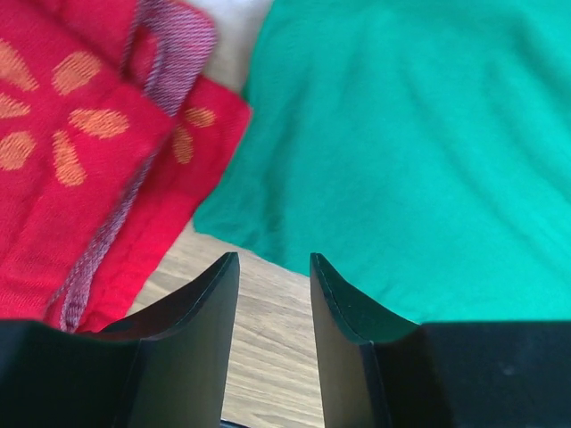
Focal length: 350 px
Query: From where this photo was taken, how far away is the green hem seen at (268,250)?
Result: I'd estimate 199 millimeters.
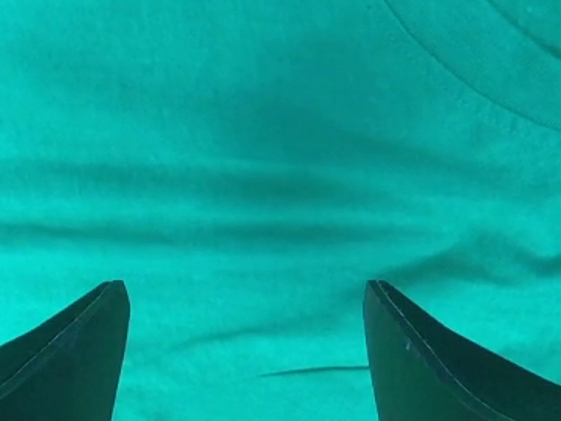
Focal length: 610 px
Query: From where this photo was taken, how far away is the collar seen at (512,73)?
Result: I'd estimate 164 millimeters.
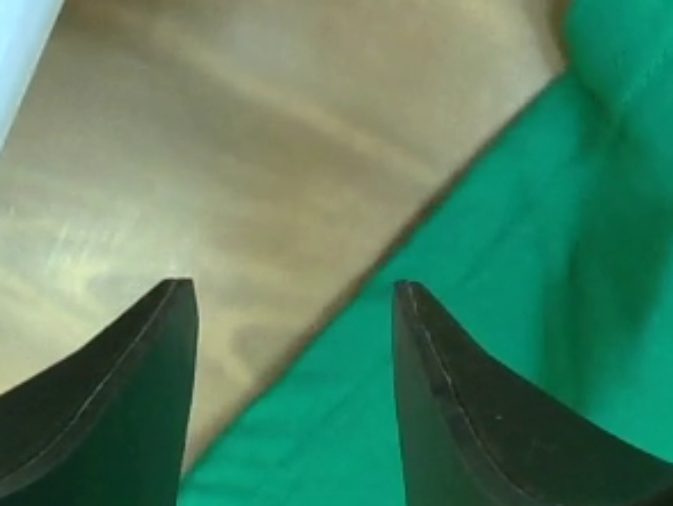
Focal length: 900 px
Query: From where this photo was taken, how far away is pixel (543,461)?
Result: I'd estimate 78 millimeters.
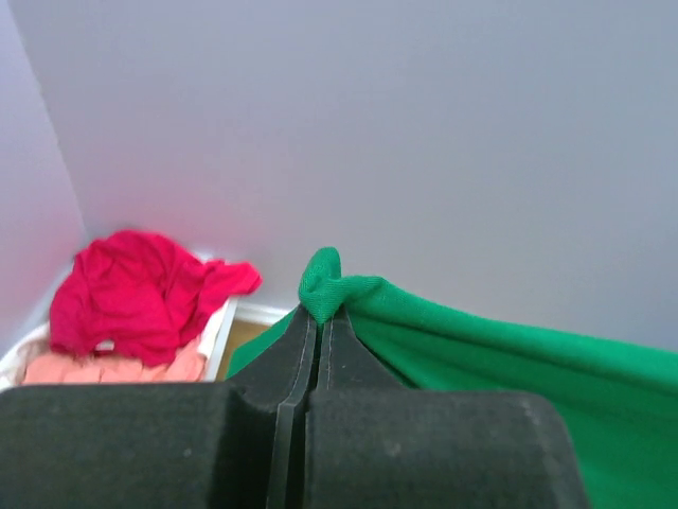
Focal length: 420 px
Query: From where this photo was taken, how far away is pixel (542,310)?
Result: I'd estimate 762 millimeters.
